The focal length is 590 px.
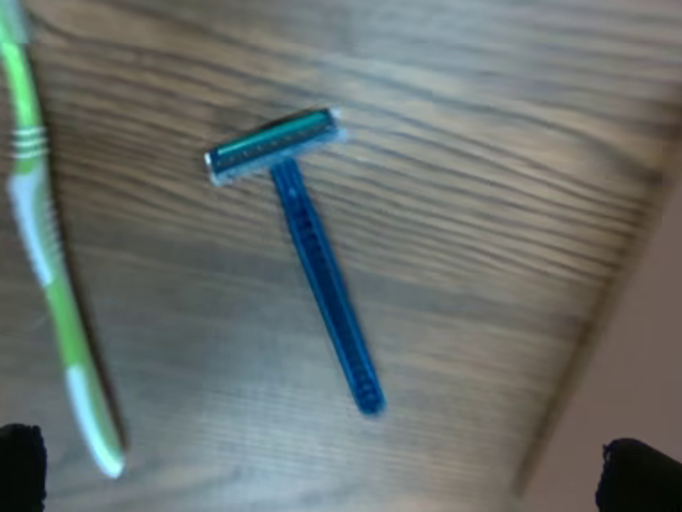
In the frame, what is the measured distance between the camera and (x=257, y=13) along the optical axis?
0.588 feet

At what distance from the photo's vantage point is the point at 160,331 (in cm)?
20.9

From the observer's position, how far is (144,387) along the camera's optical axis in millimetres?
216

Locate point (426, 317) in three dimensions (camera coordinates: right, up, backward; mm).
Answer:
(32, -23, -220)

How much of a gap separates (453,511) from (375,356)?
8.5 centimetres

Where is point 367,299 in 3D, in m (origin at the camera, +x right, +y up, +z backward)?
(0.009, -0.016, -0.215)

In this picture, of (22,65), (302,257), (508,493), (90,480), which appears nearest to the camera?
(22,65)

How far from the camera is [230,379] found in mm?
219

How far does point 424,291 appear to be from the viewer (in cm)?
21.7

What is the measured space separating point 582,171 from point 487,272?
0.049 metres

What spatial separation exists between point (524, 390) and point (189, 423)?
13.3cm

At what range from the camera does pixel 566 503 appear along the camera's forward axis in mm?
219

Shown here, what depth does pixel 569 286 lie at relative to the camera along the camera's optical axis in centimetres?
22.4

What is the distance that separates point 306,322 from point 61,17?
128mm

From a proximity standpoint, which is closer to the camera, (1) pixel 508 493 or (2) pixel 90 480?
(2) pixel 90 480

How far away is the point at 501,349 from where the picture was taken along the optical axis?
0.229 m

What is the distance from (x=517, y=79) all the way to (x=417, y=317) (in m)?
0.090

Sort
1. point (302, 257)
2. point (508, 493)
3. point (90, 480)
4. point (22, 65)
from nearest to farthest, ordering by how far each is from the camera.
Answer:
point (22, 65) < point (302, 257) < point (90, 480) < point (508, 493)

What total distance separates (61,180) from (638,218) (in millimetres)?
204

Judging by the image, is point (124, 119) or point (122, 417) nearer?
point (124, 119)

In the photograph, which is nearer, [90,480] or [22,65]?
[22,65]

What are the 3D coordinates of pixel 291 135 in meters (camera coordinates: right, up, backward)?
(-0.016, 0.038, -0.184)

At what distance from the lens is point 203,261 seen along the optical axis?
0.203 metres
